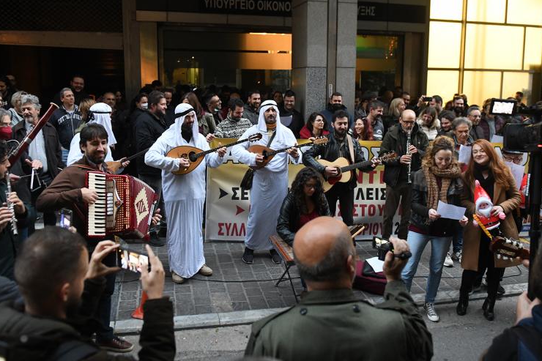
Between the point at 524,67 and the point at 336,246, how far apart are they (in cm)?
1784

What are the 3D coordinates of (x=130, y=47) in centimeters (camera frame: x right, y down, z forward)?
(-347, -330, 1346)

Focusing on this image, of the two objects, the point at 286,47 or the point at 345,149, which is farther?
the point at 286,47

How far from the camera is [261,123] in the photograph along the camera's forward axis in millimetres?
7543

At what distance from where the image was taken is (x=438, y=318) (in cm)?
594

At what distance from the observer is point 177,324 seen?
5.60m

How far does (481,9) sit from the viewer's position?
17356mm

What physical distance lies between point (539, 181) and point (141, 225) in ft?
11.1

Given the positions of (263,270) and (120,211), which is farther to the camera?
(263,270)

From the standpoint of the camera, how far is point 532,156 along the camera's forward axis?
14.4 ft

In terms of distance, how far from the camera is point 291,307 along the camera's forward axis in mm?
2451

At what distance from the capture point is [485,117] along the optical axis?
10.3 m

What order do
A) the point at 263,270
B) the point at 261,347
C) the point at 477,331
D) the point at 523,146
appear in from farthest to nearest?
the point at 263,270 → the point at 477,331 → the point at 523,146 → the point at 261,347

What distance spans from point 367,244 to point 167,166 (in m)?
3.70

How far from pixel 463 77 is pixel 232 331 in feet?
47.0

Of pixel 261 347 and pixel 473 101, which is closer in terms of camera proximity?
pixel 261 347

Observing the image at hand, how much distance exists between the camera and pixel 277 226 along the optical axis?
6269 mm

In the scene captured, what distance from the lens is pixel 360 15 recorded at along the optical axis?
49.8ft

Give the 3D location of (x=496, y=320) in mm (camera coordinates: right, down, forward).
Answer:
(2489, 1546, 6010)

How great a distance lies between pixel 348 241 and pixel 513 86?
57.5ft

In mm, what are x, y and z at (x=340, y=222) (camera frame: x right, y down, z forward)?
(325, 196, 2549)

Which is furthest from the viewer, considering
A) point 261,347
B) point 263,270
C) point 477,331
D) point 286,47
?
point 286,47

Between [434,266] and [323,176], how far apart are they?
82.3 inches
